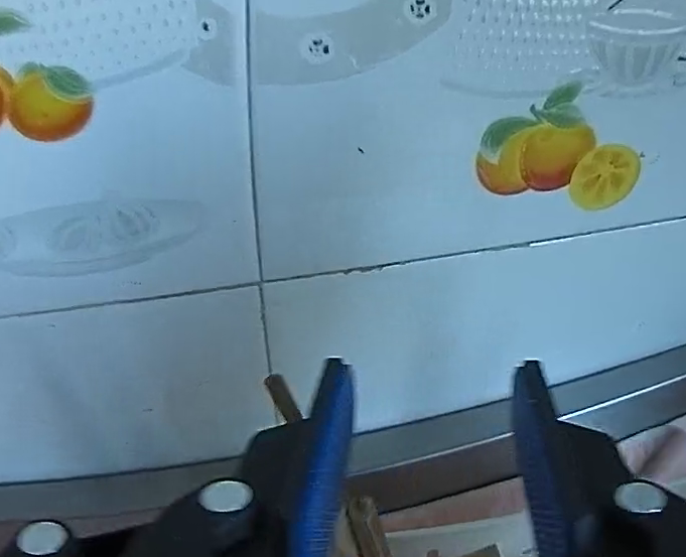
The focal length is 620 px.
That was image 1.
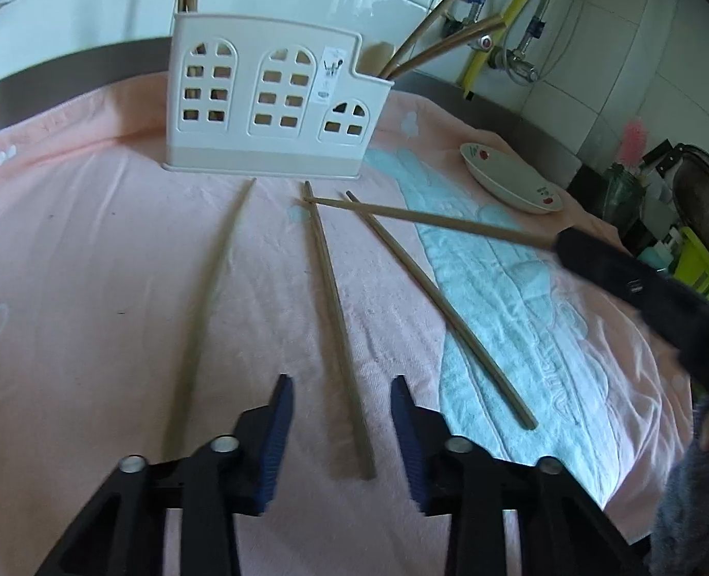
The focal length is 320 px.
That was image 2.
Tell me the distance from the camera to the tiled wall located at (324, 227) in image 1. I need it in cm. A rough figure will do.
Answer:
27 cm
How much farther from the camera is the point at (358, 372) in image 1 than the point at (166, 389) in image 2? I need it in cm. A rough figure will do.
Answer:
20 cm
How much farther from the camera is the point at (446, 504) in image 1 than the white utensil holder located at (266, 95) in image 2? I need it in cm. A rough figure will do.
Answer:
14 cm
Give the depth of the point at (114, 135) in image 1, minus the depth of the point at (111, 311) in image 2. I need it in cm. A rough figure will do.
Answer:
9 cm
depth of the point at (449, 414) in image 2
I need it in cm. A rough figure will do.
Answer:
16 cm
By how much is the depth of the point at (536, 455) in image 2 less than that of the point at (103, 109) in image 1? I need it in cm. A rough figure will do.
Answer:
6 cm
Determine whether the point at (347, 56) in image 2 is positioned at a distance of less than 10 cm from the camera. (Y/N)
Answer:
N
